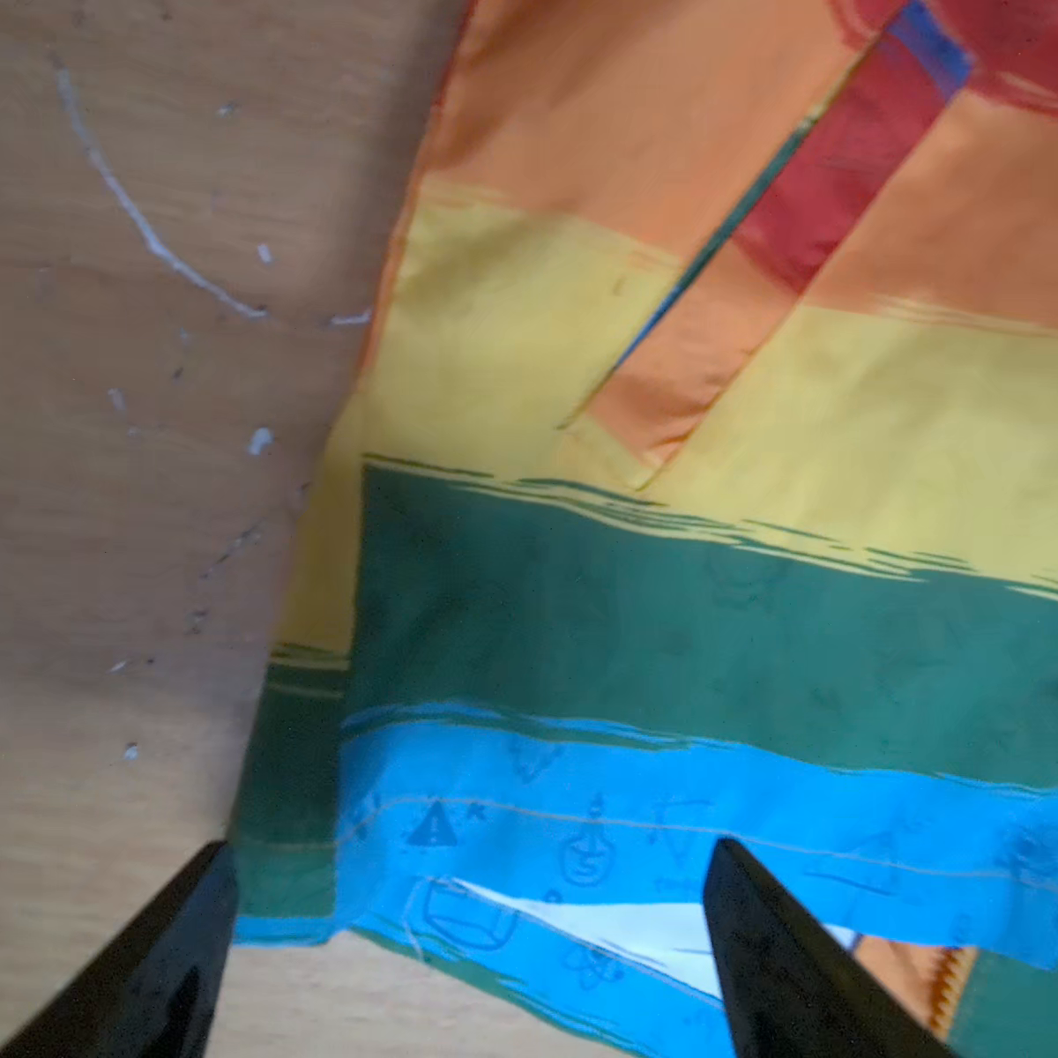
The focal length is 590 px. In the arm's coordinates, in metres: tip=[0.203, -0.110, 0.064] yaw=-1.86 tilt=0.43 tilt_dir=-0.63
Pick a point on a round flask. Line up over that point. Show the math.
Round flask: pixel (584, 855)
Where the gripper would land: (412, 736)
Error right in the picture ~ 0.044 m
Error up in the picture ~ -0.032 m
Picture right, in the arm's axes = (cos(yaw), sin(yaw)) = (cos(-1.86), sin(-1.86)) = (-0.285, -0.958)
Picture up, in the arm's axes = (-sin(yaw), cos(yaw)) = (0.958, -0.285)
Move = error right * picture right + error up * picture up = 0.044 * (-0.285, -0.958) + (-0.032) * (0.958, -0.285) = (-0.043, -0.033) m
Goal = tip + move = (0.203, -0.110) + (-0.043, -0.033) = (0.160, -0.143) m
Distance to move = sqrt((-0.043)**2 + (-0.033)**2) = 0.054 m
Lined up already (within 0.02 m)? 0.054 >= 0.02, so no
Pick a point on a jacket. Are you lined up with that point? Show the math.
Jacket: pixel (754, 630)
Where the gripper would land: (412, 736)
Error right in the picture ~ 0.082 m
Error up in the picture ~ 0.023 m
Picture right, in the arm's axes = (cos(yaw), sin(yaw)) = (cos(-1.86), sin(-1.86)) = (-0.285, -0.958)
Picture up, in the arm's axes = (-sin(yaw), cos(yaw)) = (0.958, -0.285)
Move = error right * picture right + error up * picture up = 0.082 * (-0.285, -0.958) + 0.023 * (0.958, -0.285) = (-0.001, -0.085) m
Goal = tip + move = (0.203, -0.110) + (-0.001, -0.085) = (0.202, -0.195) m
Distance to move = sqrt((-0.001)**2 + (-0.085)**2) = 0.085 m
Lined up (within 0.02 m)? 0.085 >= 0.02, so no
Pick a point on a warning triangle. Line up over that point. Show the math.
Warning triangle: pixel (431, 823)
Where the gripper would land: (412, 736)
Error right in the picture ~ 0.005 m
Error up in the picture ~ -0.023 m
Picture right, in the arm's axes = (cos(yaw), sin(yaw)) = (cos(-1.86), sin(-1.86)) = (-0.285, -0.958)
Picture up, in the arm's axes = (-sin(yaw), cos(yaw)) = (0.958, -0.285)
Move = error right * picture right + error up * picture up = 0.005 * (-0.285, -0.958) + (-0.023) * (0.958, -0.285) = (-0.023, 0.002) m
Goal = tip + move = (0.203, -0.110) + (-0.023, 0.002) = (0.180, -0.108) m
Distance to move = sqrt((-0.023)**2 + 0.002**2) = 0.023 m
Lined up already (within 0.02 m)? 0.023 >= 0.02, so no
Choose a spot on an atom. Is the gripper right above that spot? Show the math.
Atom: pixel (592, 965)
Where the gripper would land: (412, 736)
Error right in the picture ~ 0.048 m
Error up in the picture ~ -0.063 m
Picture right, in the arm's axes = (cos(yaw), sin(yaw)) = (cos(-1.86), sin(-1.86)) = (-0.285, -0.958)
Picture up, in the arm's axes = (-sin(yaw), cos(yaw)) = (0.958, -0.285)
Move = error right * picture right + error up * picture up = 0.048 * (-0.285, -0.958) + (-0.063) * (0.958, -0.285) = (-0.074, -0.028) m
Goal = tip + move = (0.203, -0.110) + (-0.074, -0.028) = (0.129, -0.138) m
Distance to move = sqrt((-0.074)**2 + (-0.028)**2) = 0.079 m
Lined up (within 0.02 m)? 0.079 >= 0.02, so no
